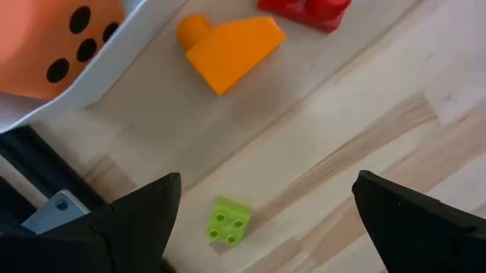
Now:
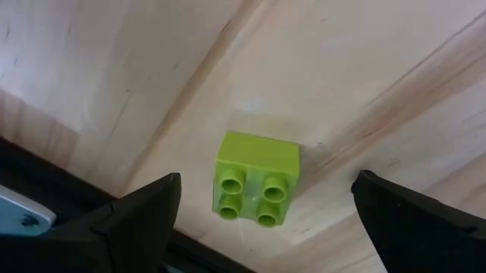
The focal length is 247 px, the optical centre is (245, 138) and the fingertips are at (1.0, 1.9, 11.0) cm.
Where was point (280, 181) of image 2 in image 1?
[242, 218]
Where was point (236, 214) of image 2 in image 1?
[217, 234]
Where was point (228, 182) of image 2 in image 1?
[219, 216]
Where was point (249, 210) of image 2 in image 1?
[224, 233]
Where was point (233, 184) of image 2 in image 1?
[221, 217]
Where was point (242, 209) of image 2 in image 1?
[221, 232]
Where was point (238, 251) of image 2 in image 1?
out of view
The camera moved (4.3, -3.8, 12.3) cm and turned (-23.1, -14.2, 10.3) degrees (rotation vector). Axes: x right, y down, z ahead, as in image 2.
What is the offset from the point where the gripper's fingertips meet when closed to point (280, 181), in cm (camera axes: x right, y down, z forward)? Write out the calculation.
In image 1: (242, 218)
Lens distortion: small
Corrected for the turn = (242, 218) rotated by (23.1, 14.2, -10.3) degrees = (309, 110)
Parallax in y = 110 − 181 = -71 px
Pixels from centre = 110 − 138 = -28 px
Depth = (focal length × move down − pixels from centre × move ahead) / parallax = (247 × (-3.8) − (-28) × 12.3) / (-71) = (-938.6 − (-344.4)) / (-71) = -594.2 / (-71) = 8.4 cm
Right of the camera = (x − centre x) × depth / focal length = (280 − 245) × 8.4 / 247 = 1.2 cm
Down from the camera = (y − centre y) × depth / focal length = (181 − 138) × 8.4 / 247 = 1.5 cm
From the fingertips = (right, down, depth) − fingertips = (1.2, 1.5, 8.4) − (1.0, 1.9, 11.0) = (0.2, -0.4, -2.6) cm
Would closing now pinch that exact spot? maybe
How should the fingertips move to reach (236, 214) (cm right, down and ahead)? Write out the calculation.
In image 1: (217, 234)
Lens distortion: small
Corrected for the turn = (217, 234) rotated by (23.1, 14.2, -10.3) degrees = (287, 128)
Parallax in y = 128 − 214 = -86 px
Pixels from centre = 128 − 138 = -10 px
Depth = (focal length × move down − pixels from centre × move ahead) / parallax = (247 × (-3.8) − (-10) × 12.3) / (-86) = (-938.6 − (-123)) / (-86) = -815.6 / (-86) = 9.5 cm
Right of the camera = (x − centre x) × depth / focal length = (236 − 245) × 9.5 / 247 = -0.3 cm
Down from the camera = (y − centre y) × depth / focal length = (214 − 138) × 9.5 / 247 = 2.9 cm
From the fingertips = (right, down, depth) − fingertips = (-0.3, 2.9, 9.5) − (1.0, 1.9, 11.0) = (-1.3, 1.0, -1.5) cm
Would closing now pinch that exact spot? yes
